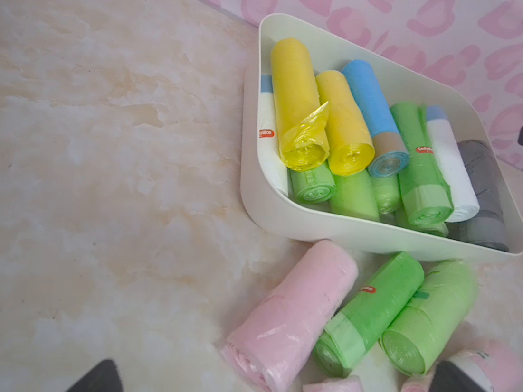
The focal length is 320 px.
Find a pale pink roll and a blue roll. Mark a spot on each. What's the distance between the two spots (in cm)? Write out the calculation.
Pale pink roll: pixel (267, 349), depth ≈ 23.6 cm
Blue roll: pixel (391, 159), depth ≈ 34.7 cm
Gap in the image plane ≈ 19.5 cm
Depth gap = 34.7 - 23.6 = 11.1 cm
Total distance = √(gap in the image plane² + depth gap²) = √(19.5² + 11.1²) = 22.4 cm
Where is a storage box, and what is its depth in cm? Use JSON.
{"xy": [305, 224], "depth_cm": 29.4}
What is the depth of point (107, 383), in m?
0.09
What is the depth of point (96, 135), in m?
0.30
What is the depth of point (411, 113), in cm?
39.6
